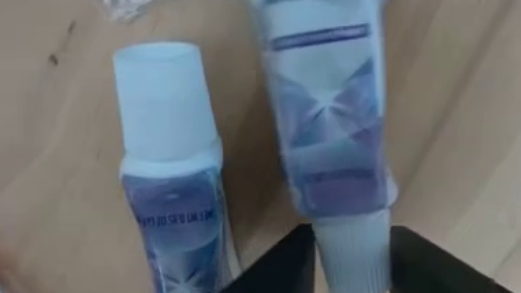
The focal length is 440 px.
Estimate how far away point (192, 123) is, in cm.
8.0
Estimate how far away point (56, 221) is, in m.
0.107
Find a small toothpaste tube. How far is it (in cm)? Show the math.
Location: (174, 158)
Endpoints: (124, 190), (220, 176)
Size in pixels = sqrt((220 - 124)**2 + (190 - 176)**2) = 97 px
Physical size ~ 1.7 cm
Distance from the camera = focal length * physical size / size in pixels = 440 * 1.7 / 97 = 7.7 cm
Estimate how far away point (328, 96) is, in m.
0.080
